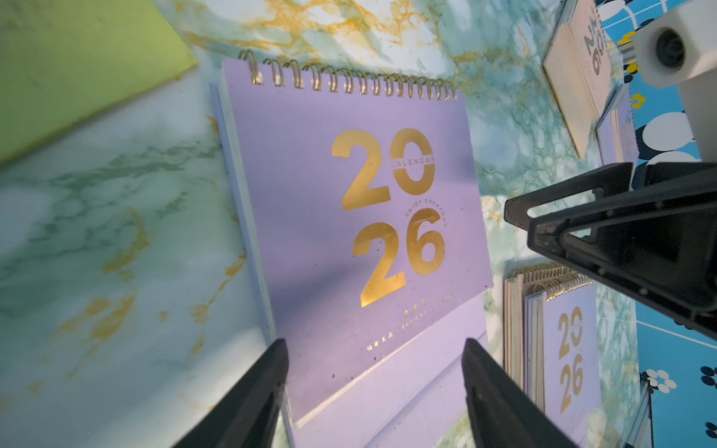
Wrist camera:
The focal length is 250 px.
Given the gripper's current pointing direction, how far ahead of the fingertips is the corner lilac calendar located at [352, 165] in centimeters? Roughly is fine. Tell me briefly.
6 cm forward.
Horizontal and vertical move so the jaws point at the corner lilac calendar in centimeters? Roughly is fine. Answer in a sentence.
Translate 1 cm to the left and 5 cm up.
